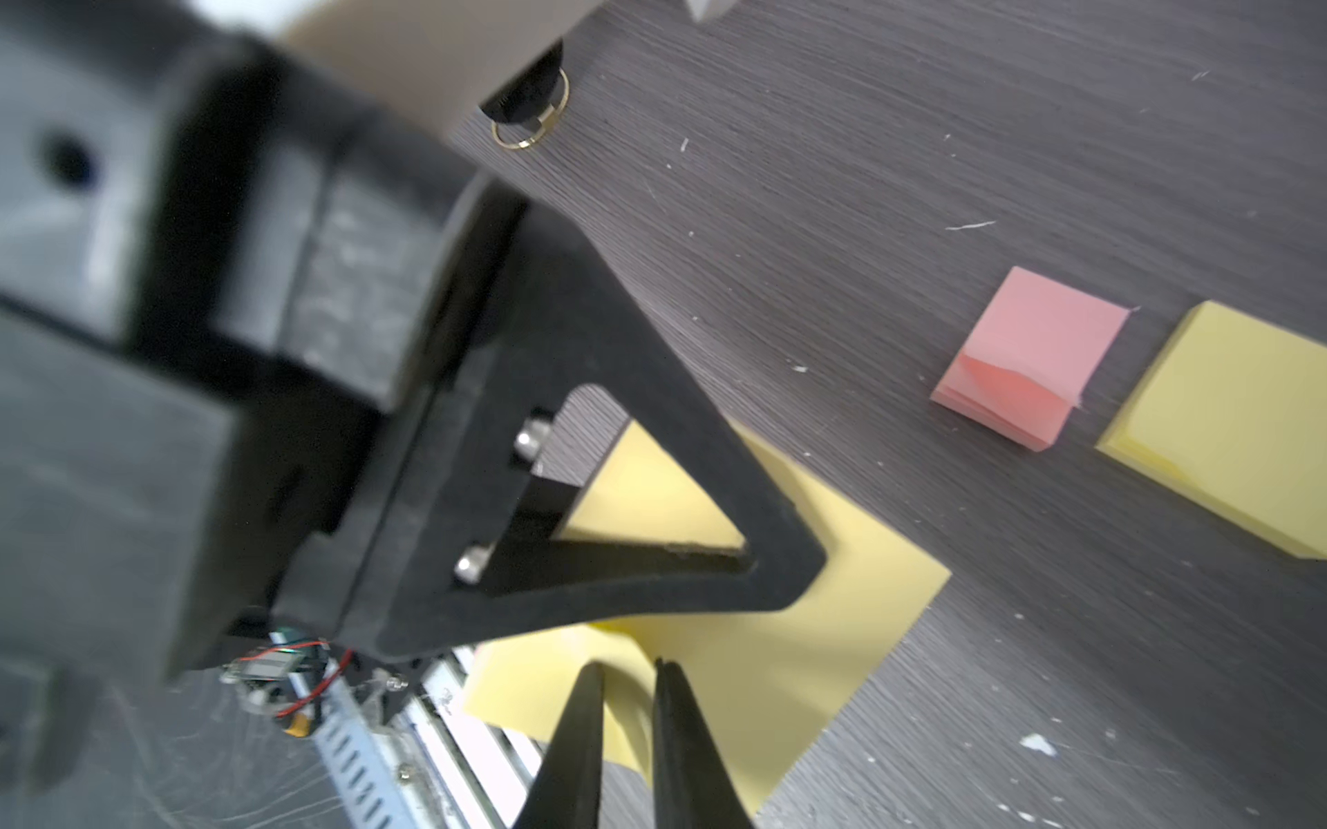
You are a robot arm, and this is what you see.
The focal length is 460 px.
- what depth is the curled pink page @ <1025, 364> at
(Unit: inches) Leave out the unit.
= 8.9
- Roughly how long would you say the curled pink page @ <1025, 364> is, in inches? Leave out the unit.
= 3.1
